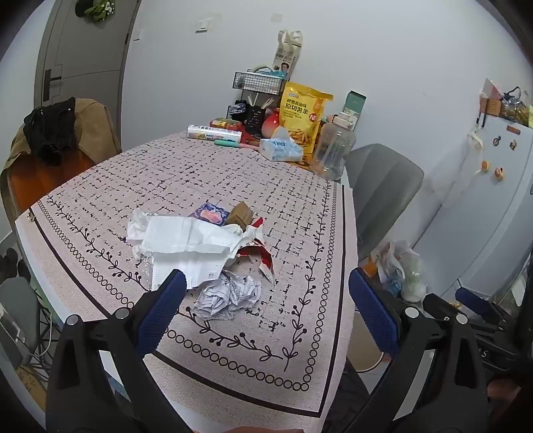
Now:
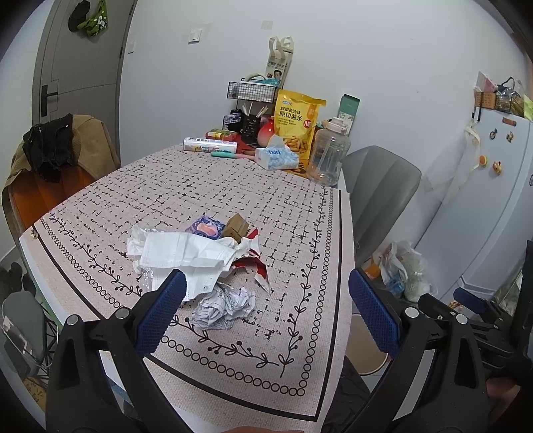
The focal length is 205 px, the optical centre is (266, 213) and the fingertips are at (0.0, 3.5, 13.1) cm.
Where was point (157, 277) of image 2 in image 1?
[159, 263]
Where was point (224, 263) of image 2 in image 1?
[230, 250]
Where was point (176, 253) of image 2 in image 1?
[180, 238]
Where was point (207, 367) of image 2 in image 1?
[208, 360]
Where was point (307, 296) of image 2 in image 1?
[311, 288]
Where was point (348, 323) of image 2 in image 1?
[351, 318]
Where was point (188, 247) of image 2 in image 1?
[193, 232]
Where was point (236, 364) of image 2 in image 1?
[239, 357]
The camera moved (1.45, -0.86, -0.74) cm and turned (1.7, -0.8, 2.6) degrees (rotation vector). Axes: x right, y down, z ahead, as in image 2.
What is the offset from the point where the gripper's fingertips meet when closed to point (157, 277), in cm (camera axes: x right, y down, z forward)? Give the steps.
In image 1: (159, 263)
Lens distortion: too large to triangulate
Depth ≈ 22.3 cm
Right of the camera ≈ -13.6 cm
Down from the camera ≈ 8.0 cm
From the fingertips = (right, down, depth) - fingertips = (-13.6, 8.0, 22.3) - (0.0, 3.5, 13.1) = (-13.6, 4.5, 9.2) cm
Between the fingers? no
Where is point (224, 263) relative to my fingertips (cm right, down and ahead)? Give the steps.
In image 1: (230, 250)
Lens distortion: small
Corrected for the turn = (230, 250) rotated by (-1.7, 0.8, -2.6) degrees = (235, 258)
Shift in x = 235 - 224 = 11 px
Pixels from centre = 235 - 266 = -31 px
Depth = (focal length * move right - pixels from centre * move ahead) / shift = (205 * 1.45 - (-31) * (-0.74)) / 11 = (297.25 - 22.94) / 11 = 274.31 / 11 = 24.9 cm
Right of the camera ≈ -5.2 cm
Down from the camera ≈ 6.3 cm
From the fingertips = (right, down, depth) - fingertips = (-5.2, 6.3, 24.9) - (0.0, 3.5, 13.1) = (-5.2, 2.8, 11.8) cm
Between the fingers? no
